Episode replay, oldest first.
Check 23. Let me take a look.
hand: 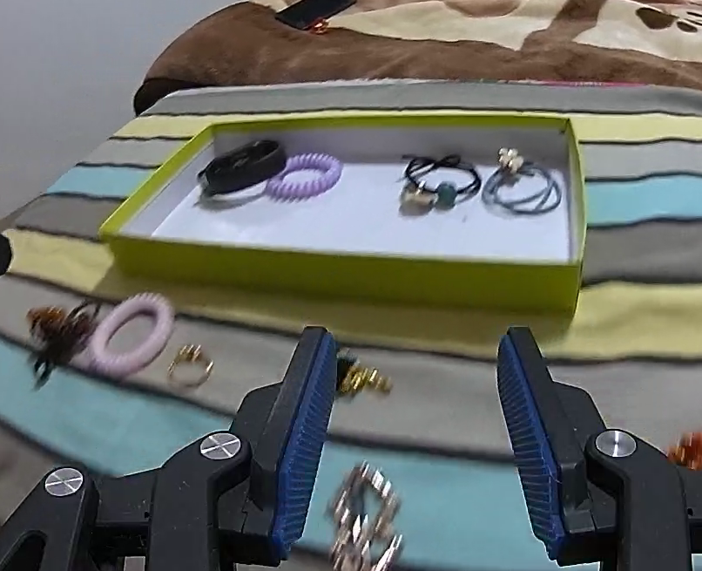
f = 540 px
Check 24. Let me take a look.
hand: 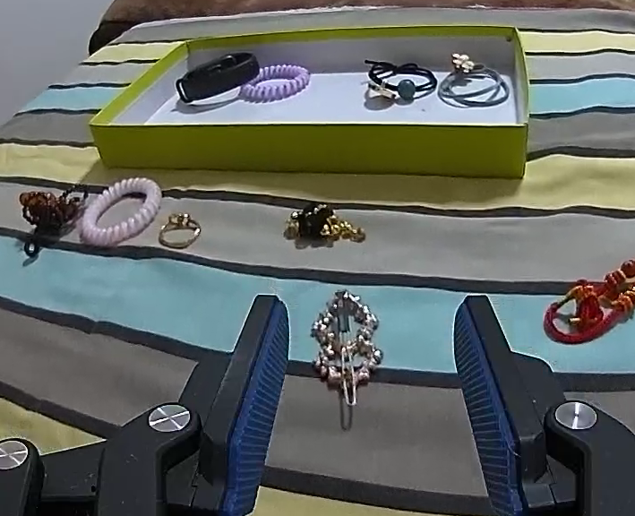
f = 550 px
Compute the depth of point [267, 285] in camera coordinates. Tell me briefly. Looks like 10.0 in.
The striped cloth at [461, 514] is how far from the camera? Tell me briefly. Close to 6.3 in.
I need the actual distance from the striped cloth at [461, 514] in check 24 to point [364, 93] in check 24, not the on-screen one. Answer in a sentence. I get 11.5 in.
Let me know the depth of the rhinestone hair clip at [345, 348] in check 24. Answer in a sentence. I'd say 8.7 in.
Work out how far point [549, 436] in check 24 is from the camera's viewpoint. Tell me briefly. Somewhere near 3.0 in.
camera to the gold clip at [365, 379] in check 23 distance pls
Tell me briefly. About 9.2 in.
